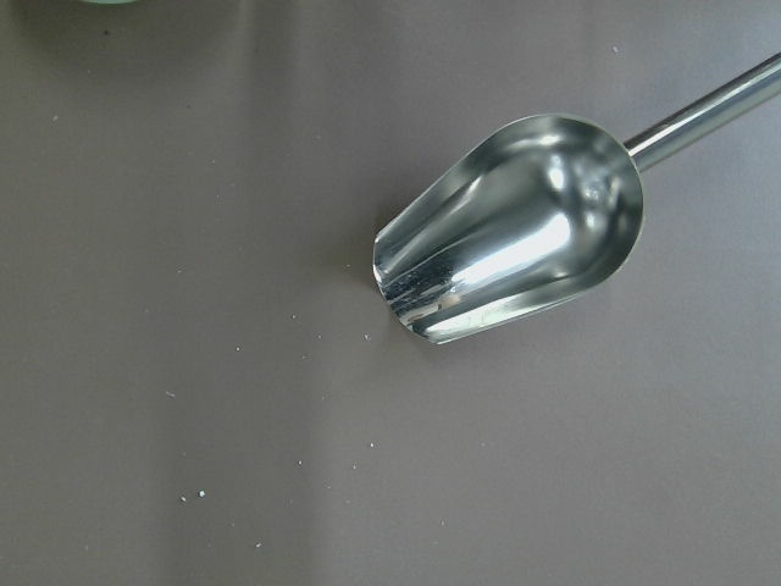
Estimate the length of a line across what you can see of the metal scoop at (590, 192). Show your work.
Physical span ≈ 8.4 cm
Endpoints: (547, 115), (626, 256)
Apparent span = sqrt((626 - 547)^2 + (256 - 115)^2) = 162 px
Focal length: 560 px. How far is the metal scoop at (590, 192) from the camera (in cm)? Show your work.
Depth = focal length * physical span / apparent span = 560 * 8.4 / 162 = 29.0 cm
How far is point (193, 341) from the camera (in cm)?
32.9
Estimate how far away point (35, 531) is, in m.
0.327
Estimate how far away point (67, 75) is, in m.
0.330
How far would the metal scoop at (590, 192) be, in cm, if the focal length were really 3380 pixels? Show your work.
Depth = focal length * physical span / apparent span = 3380 * 8.4 / 162 = 175.3 cm
